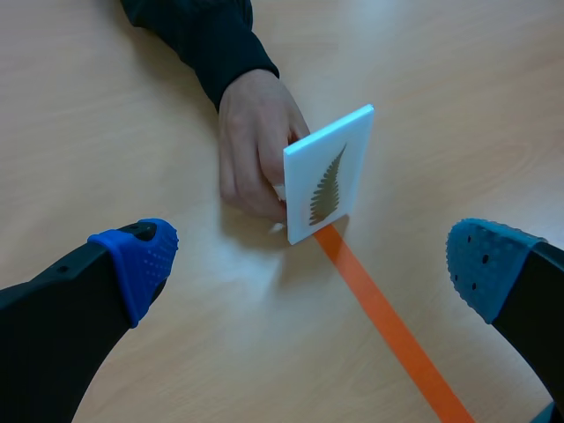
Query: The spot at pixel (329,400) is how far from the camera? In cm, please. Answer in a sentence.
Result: Looking through the camera, the spot at pixel (329,400) is about 22.3 centimeters away.
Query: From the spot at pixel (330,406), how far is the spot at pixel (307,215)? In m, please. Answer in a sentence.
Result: The estimated distance from the spot at pixel (307,215) to the spot at pixel (330,406) is 0.127 meters.
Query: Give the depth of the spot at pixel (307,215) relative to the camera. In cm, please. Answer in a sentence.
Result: From where the picture was taken, the spot at pixel (307,215) is about 25.0 centimeters away.
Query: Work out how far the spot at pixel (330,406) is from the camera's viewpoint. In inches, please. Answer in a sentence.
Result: From the lens, the spot at pixel (330,406) is about 8.7 inches away.
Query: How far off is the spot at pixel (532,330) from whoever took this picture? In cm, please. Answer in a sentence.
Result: Looking through the camera, the spot at pixel (532,330) is about 8.0 centimeters away.
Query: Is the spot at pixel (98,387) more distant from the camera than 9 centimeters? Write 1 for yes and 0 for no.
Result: 1
